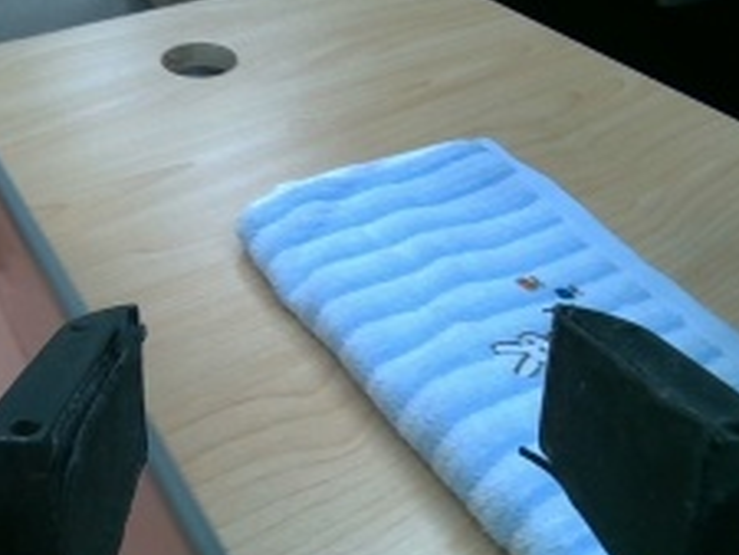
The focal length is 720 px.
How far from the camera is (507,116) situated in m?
0.449

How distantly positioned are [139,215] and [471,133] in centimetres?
20.0

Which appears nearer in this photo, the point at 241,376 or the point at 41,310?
the point at 41,310

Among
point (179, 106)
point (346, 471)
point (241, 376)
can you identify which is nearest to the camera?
point (346, 471)

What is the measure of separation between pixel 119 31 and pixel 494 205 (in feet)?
0.968

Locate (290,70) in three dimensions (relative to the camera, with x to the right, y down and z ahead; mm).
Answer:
(-52, -133, 464)

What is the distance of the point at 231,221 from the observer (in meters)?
0.344

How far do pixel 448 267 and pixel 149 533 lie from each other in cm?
18.6

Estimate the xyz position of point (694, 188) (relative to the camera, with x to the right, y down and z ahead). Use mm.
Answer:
(173, -47, 415)

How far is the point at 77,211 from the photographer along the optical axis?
1.098 ft

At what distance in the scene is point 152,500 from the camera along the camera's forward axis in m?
0.146

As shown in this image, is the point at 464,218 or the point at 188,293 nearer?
the point at 188,293

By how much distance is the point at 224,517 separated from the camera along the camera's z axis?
0.230 meters

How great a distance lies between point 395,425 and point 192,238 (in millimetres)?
139

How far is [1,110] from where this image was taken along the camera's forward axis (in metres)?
0.393

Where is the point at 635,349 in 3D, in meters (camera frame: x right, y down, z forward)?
(0.031, 0.009, 0.090)

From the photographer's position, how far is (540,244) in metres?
0.340

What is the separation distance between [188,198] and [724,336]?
0.245 metres

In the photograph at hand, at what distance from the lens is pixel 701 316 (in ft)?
1.031

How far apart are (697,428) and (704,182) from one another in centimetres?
38.3

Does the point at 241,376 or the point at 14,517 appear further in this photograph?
the point at 241,376

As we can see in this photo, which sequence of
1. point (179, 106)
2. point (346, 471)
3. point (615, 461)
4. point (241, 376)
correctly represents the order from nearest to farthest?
point (615, 461) < point (346, 471) < point (241, 376) < point (179, 106)

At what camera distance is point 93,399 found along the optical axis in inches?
3.00
